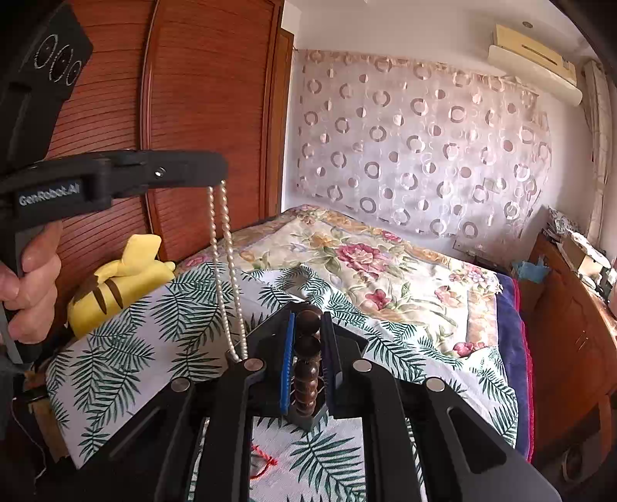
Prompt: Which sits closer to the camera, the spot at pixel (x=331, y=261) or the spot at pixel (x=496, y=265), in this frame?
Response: the spot at pixel (x=331, y=261)

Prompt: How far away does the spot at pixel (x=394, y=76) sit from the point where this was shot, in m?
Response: 1.39 metres

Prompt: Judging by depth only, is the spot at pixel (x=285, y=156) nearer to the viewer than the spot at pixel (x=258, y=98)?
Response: nope

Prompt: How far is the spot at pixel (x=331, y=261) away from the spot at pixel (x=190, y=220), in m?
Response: 0.67 metres

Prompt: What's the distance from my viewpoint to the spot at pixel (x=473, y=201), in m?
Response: 1.52 metres

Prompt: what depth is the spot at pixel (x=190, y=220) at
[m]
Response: 0.98 metres

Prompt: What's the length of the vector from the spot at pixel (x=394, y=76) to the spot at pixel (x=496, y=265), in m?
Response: 1.76 metres

